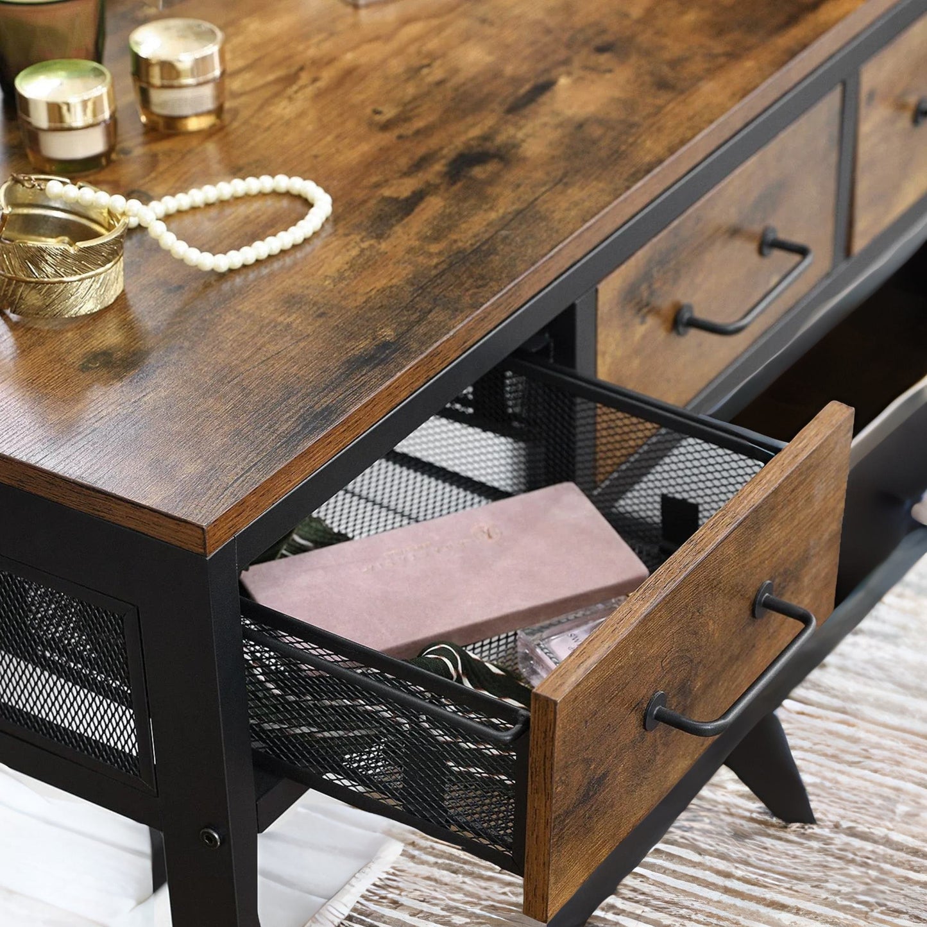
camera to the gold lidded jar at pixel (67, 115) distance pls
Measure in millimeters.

1151 mm

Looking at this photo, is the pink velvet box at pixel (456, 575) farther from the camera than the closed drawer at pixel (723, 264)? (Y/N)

N

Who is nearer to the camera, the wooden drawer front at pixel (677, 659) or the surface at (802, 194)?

the wooden drawer front at pixel (677, 659)

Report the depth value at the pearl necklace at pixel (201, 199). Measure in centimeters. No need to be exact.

115 cm

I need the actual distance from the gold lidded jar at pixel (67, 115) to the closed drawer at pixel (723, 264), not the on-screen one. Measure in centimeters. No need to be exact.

41 cm

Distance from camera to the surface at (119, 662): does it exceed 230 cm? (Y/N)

N

